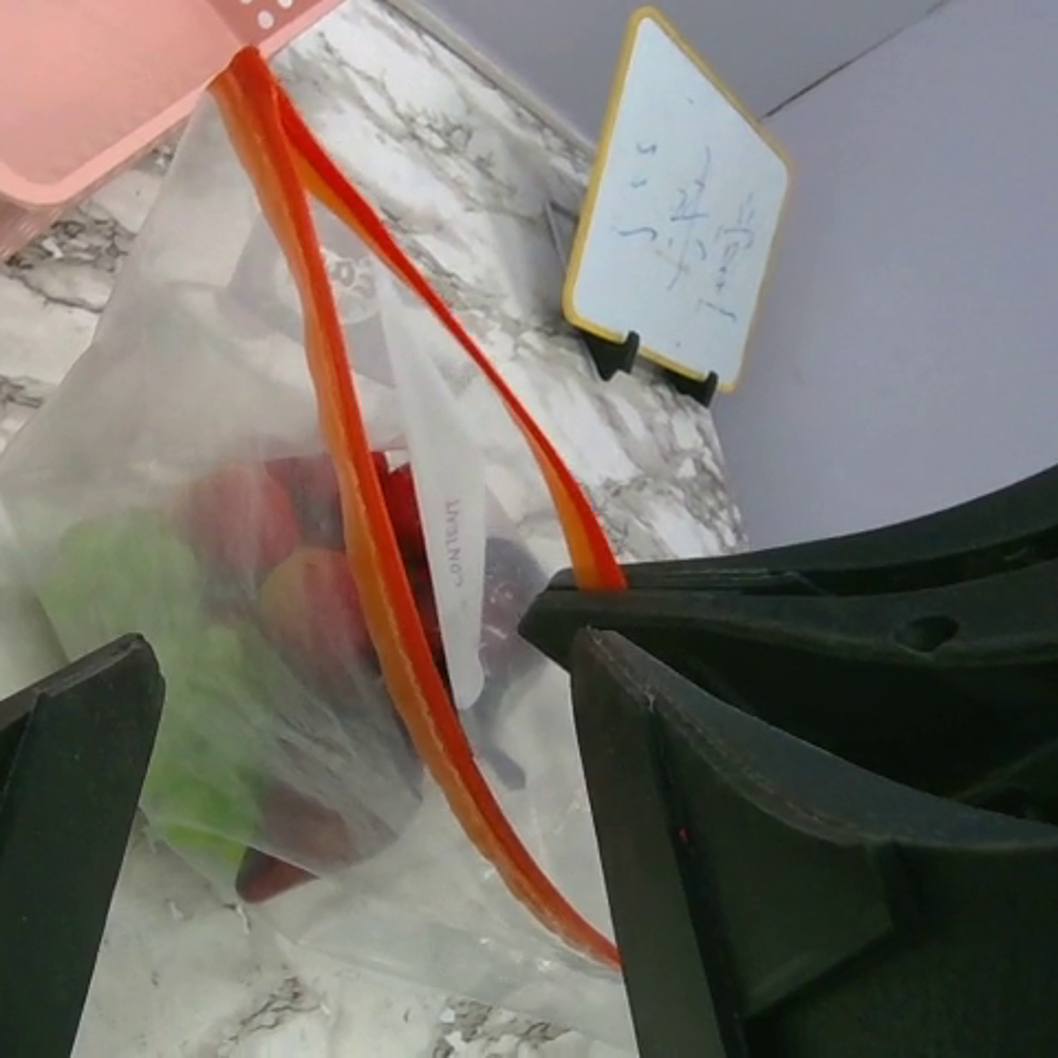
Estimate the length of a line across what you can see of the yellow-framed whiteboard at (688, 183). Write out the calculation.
Physical size ~ 21.2 cm
Opposite edges: (645, 356), (716, 78)
Apparent size = sqrt((716 - 645)**2 + (356 - 78)**2) = 287 px
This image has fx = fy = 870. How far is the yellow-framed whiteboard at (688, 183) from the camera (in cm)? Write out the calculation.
Depth = focal length * physical size / apparent size = 870 * 21.2 / 287 = 64.3 cm
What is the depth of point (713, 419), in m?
0.850
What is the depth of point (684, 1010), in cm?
9.4
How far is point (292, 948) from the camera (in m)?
0.312
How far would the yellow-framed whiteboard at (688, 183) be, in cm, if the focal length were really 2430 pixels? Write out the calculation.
Depth = focal length * physical size / apparent size = 2430 * 21.2 / 287 = 179.5 cm
